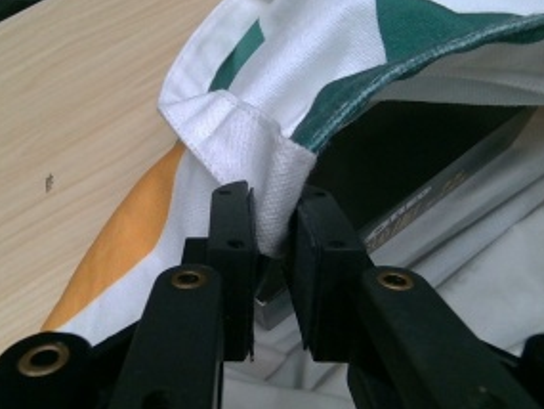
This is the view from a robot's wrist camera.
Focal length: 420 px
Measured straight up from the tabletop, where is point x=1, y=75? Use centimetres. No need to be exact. 0
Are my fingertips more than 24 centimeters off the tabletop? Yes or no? No
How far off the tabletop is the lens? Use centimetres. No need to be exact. 22
